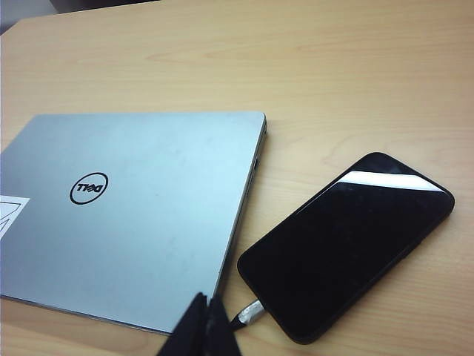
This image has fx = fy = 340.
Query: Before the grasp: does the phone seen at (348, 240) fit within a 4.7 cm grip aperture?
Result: no
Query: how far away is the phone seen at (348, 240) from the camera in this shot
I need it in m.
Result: roughly 0.251 m
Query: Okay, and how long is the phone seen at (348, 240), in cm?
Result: roughly 16.3 cm
